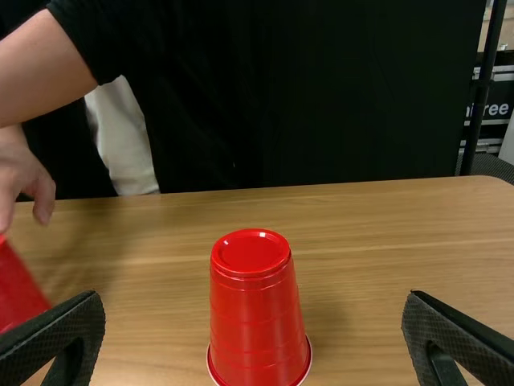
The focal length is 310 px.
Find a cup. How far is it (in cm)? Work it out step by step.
Location: (259, 346)
Edges: (210, 307), (299, 307)
Span in pixels = 299 - 210 = 89 px
True span ≈ 7.0 cm
Distance from the camera = focal length * true span / span in pixels = 310 * 7.0 / 89 = 24.4 cm
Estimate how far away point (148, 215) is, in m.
0.56
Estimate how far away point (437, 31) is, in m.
0.75
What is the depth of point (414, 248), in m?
0.41
